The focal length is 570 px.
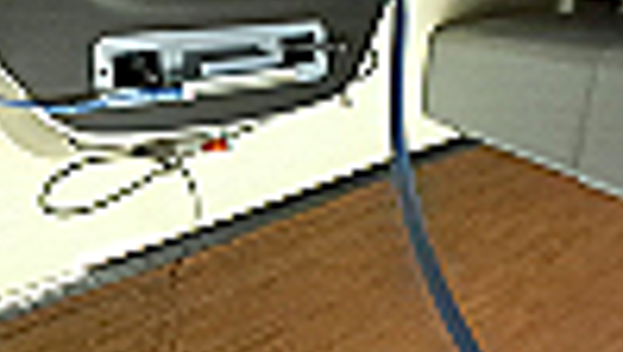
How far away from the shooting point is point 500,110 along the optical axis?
102.6 cm

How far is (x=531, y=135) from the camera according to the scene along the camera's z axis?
992 mm

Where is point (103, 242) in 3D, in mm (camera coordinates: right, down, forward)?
(-316, 100, 851)

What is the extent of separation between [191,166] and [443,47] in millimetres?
530

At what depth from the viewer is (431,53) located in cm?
113.8

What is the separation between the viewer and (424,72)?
115.7 centimetres

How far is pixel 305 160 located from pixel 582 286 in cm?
129.7

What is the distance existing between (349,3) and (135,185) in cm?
38.0

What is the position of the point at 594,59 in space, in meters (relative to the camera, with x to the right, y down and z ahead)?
(0.424, -0.177, 0.891)

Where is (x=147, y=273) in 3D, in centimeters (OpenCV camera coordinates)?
(-26.9, 16.0, 92.6)

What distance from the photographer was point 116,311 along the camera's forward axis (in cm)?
91.0

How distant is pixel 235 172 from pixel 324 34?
501mm

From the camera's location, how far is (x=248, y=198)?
1.031 metres

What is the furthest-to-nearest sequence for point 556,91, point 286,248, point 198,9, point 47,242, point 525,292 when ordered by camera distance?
point 525,292 → point 286,248 → point 556,91 → point 47,242 → point 198,9

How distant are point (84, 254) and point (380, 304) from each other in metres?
0.716

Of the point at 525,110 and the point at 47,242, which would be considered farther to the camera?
the point at 525,110

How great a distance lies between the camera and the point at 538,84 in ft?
3.148

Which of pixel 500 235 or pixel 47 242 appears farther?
pixel 500 235

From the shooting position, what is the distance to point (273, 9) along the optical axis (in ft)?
1.614

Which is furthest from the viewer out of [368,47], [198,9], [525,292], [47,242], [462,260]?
[525,292]

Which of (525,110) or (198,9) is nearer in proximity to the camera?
(198,9)

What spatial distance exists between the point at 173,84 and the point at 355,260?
853 mm

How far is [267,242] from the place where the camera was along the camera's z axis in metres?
1.055
